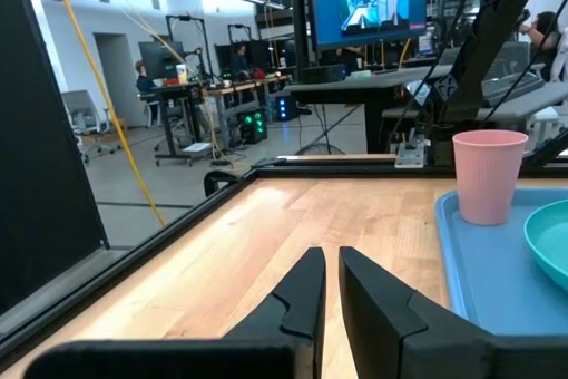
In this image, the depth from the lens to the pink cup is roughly 16.3 inches.
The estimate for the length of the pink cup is 4.8 inches.
